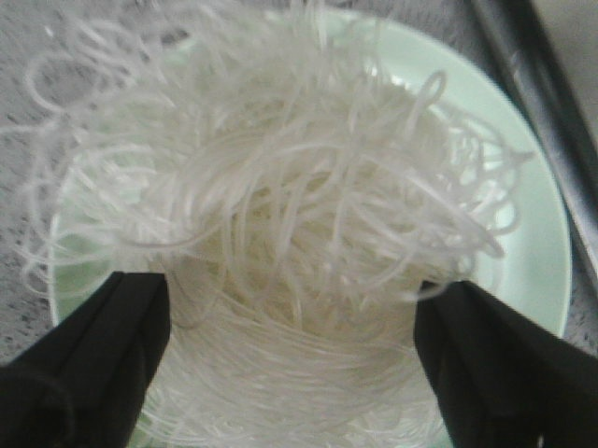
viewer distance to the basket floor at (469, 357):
No basket floor visible.
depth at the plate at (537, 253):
0.173 metres.
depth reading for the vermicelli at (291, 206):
0.124 metres.
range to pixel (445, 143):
0.156 metres.
